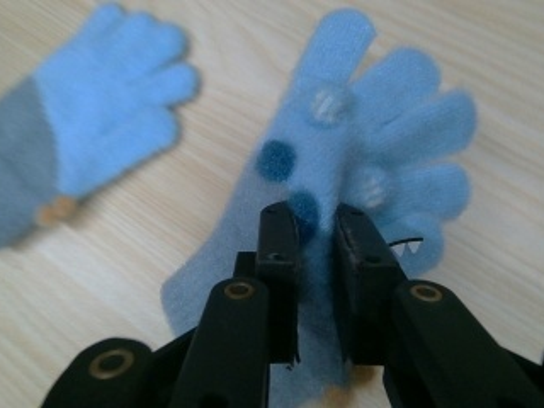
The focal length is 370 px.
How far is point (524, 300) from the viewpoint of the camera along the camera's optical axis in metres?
0.15

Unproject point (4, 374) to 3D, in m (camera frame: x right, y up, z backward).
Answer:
(-0.124, -0.079, -0.171)

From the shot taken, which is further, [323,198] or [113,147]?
[113,147]

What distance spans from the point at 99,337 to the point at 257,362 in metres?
0.15

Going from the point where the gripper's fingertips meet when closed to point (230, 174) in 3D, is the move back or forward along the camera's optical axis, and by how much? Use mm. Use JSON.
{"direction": "forward", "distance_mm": 66}

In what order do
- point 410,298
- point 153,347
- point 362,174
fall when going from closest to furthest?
1. point 410,298
2. point 362,174
3. point 153,347

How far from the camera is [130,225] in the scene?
0.585 ft

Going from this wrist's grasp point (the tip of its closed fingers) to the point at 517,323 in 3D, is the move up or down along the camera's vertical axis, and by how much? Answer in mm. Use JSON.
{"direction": "down", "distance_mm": 44}

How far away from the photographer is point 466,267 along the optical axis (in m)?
0.16

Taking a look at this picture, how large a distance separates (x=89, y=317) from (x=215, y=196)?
0.08 m

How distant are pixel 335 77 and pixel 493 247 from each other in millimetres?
118

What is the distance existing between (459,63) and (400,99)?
0.11 m

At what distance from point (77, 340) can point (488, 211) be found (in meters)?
0.20

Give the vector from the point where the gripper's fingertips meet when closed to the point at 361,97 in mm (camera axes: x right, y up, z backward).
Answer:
(13, 33, 19)

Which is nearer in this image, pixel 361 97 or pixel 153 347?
pixel 361 97

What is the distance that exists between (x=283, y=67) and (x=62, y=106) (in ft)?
0.36

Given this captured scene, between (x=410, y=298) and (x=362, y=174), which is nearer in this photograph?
(x=410, y=298)

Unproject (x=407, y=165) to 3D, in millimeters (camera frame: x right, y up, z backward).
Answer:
(37, 10, -100)

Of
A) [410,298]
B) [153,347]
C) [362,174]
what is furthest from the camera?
[153,347]

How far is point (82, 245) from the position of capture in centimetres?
17.9

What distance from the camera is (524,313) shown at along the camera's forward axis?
154 mm

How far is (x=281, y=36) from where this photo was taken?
0.618 feet

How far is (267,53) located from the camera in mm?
187

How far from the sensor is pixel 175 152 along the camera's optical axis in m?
0.18

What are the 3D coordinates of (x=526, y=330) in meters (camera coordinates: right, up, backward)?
(0.106, -0.053, -0.153)

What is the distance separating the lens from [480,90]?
0.17 meters

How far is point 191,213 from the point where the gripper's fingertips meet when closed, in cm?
8.0
